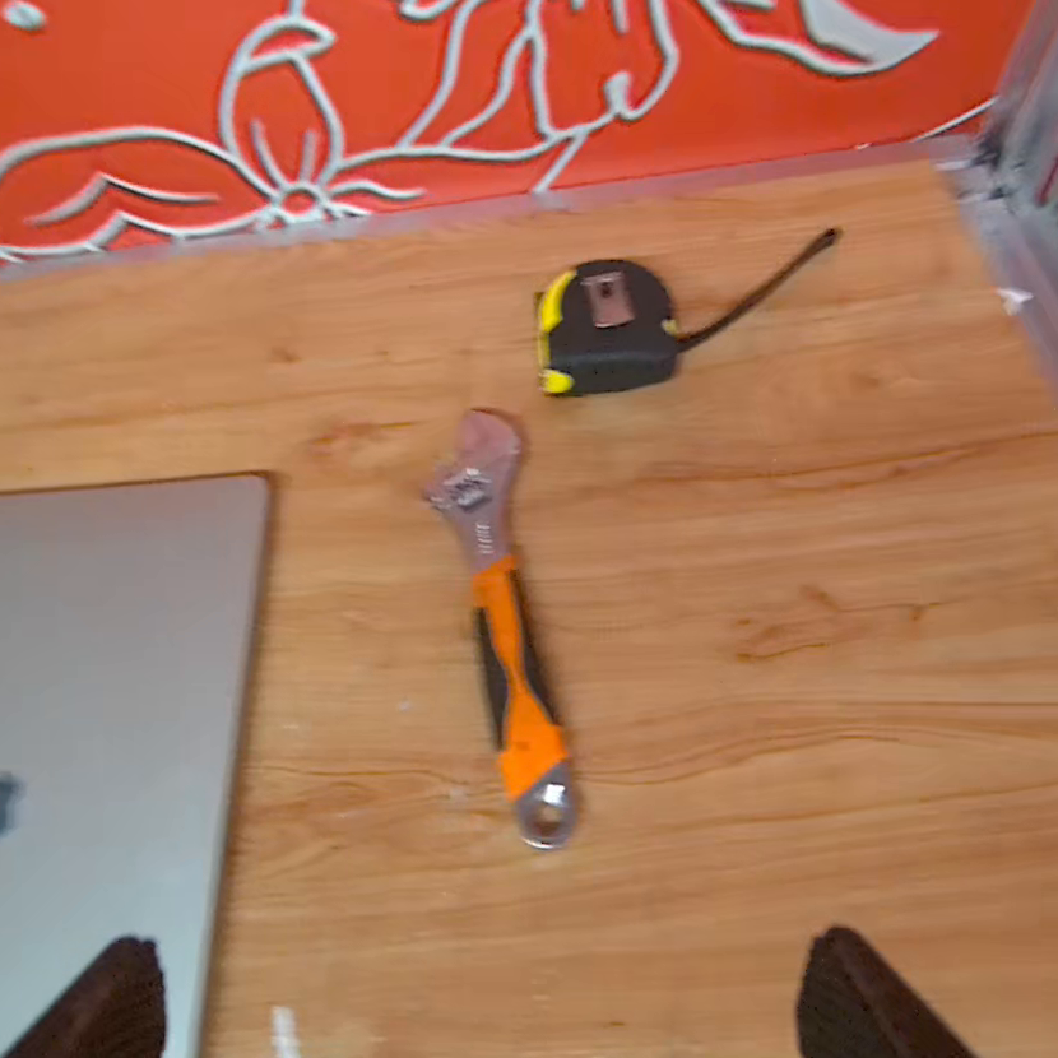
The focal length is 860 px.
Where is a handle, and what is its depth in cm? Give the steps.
Location: (532, 761)
Endpoints: (490, 565), (553, 847)
Size in the image = sqrt((553 - 490)^2 + (847 - 565)^2) = 289 px
Physical size ≈ 11.9 cm
Depth = focal length * physical size / size in the image = 860 * 11.9 / 289 = 35.4 cm
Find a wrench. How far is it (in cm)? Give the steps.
Location: (473, 486)
Endpoints: (465, 414), (532, 845)
Size in the image = sqrt((532 - 465)^2 + (845 - 414)^2) = 436 px
Physical size ≈ 20.9 cm
Depth = focal length * physical size / size in the image = 860 * 20.9 / 436 = 41.2 cm
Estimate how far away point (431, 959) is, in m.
0.330
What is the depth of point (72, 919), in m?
0.352
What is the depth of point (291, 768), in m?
0.377
